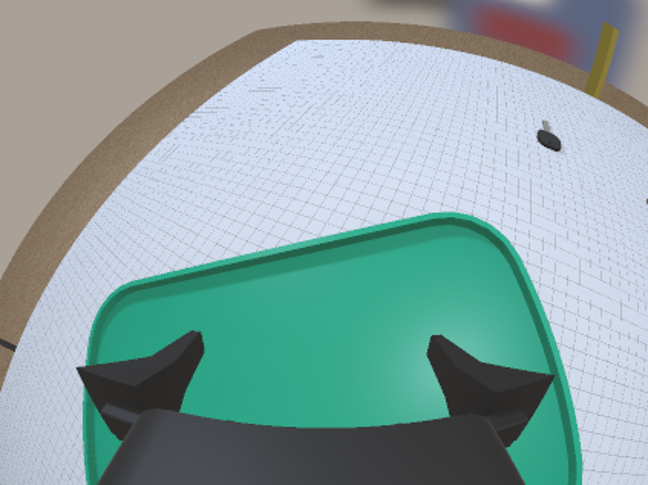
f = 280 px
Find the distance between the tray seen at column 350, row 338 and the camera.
0.127 m.
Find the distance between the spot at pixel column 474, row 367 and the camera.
0.070 m.
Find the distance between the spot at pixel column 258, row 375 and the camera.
0.123 m.
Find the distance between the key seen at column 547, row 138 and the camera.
0.182 m.
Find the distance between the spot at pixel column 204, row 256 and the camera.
0.173 m.
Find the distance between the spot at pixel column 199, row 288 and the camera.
0.156 m.
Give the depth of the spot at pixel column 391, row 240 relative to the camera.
0.153 m.
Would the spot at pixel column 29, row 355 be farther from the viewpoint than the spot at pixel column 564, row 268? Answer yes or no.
Yes.
